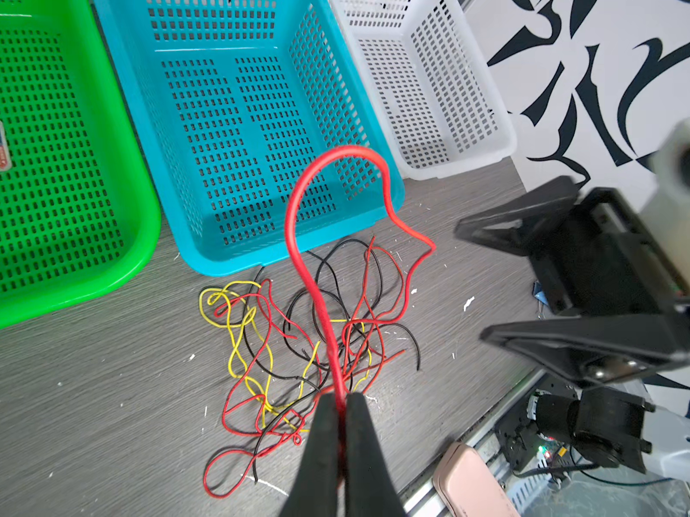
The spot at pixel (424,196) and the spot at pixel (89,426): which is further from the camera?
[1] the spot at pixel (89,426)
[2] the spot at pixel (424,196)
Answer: [2]
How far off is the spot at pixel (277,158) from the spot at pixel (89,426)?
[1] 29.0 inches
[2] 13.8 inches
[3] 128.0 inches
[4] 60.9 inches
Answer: [2]
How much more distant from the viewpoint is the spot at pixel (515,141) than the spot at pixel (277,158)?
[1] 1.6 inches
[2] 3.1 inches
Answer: [2]
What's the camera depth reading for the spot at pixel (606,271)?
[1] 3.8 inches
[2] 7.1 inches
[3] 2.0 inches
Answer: [2]
